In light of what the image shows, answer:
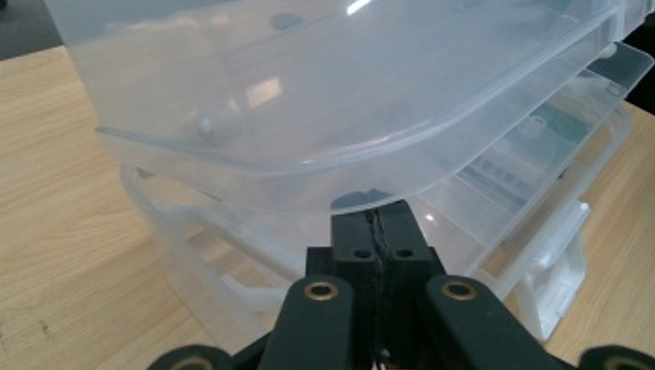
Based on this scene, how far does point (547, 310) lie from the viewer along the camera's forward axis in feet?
0.768

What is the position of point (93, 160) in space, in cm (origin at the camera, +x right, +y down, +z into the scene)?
(-19.3, -2.0, 33.8)

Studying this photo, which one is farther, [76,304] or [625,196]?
[625,196]

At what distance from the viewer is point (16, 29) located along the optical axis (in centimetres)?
139.0

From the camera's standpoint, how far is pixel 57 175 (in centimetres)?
32.3

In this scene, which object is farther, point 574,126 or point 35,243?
point 574,126

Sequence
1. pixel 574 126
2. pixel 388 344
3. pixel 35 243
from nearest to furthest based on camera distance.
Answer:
pixel 388 344 < pixel 35 243 < pixel 574 126

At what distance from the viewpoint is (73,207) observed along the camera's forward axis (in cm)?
30.5

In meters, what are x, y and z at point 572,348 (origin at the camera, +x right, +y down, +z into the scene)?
(0.171, 0.114, 0.284)

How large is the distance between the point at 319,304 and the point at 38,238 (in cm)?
29.6

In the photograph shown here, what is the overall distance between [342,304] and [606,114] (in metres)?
0.332

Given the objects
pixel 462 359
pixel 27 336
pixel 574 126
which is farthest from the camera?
pixel 574 126

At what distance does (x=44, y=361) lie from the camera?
23.4cm

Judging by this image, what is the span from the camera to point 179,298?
27.2 cm

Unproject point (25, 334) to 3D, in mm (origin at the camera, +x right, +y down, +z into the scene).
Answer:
(-183, 91, 242)

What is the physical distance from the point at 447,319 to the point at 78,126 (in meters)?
0.388

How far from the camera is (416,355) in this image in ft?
0.258

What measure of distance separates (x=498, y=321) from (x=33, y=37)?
5.692 feet

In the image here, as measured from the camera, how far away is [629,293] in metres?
0.322

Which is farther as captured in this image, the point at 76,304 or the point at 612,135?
the point at 612,135

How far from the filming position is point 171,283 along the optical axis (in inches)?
10.85

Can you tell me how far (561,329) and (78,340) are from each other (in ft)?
1.062

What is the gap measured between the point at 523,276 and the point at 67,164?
1.119 ft
